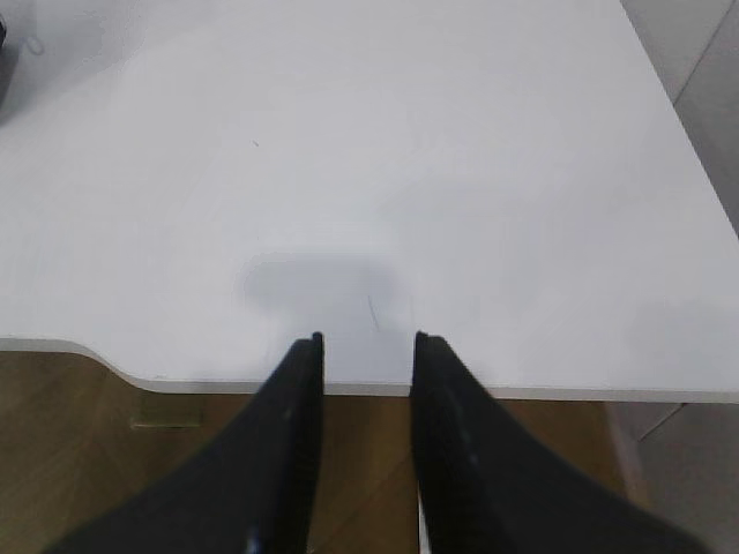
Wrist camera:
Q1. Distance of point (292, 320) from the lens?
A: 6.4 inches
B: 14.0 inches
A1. B

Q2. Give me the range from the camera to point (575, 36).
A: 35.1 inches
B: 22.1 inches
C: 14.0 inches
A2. B

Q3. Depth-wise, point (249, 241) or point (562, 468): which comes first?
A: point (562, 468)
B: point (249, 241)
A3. A

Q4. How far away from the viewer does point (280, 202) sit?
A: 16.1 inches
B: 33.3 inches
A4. A

